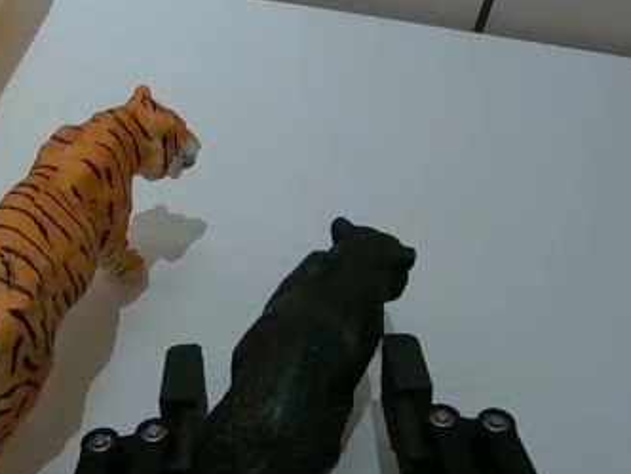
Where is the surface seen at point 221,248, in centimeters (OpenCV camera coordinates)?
(-3.0, 0.3, 23.3)

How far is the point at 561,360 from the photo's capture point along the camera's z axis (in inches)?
9.12

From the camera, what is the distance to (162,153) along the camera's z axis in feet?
0.623

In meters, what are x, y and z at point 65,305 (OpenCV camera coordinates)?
(-0.054, 0.015, 0.161)

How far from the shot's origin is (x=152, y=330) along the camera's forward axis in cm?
20.8

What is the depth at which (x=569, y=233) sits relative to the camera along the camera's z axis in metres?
0.273

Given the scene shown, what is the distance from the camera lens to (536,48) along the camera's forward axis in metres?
0.347

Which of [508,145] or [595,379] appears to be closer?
[595,379]

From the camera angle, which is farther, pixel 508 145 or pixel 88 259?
pixel 508 145

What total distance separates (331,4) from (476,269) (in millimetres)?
160

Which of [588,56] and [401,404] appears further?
[588,56]

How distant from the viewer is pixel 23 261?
147 millimetres

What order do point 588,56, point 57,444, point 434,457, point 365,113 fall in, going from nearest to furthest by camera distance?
point 434,457 < point 57,444 < point 365,113 < point 588,56

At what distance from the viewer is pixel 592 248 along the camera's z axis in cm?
26.9

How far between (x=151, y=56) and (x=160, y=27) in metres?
0.021

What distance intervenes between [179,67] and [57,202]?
14.0cm

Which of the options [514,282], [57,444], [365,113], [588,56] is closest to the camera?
[57,444]

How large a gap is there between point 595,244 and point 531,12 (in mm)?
133

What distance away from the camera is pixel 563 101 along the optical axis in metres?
0.325

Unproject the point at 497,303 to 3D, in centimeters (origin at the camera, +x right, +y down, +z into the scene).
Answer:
(5.8, 2.1, 24.3)

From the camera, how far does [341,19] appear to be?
1.086ft

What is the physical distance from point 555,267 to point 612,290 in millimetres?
20

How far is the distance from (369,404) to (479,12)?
218mm
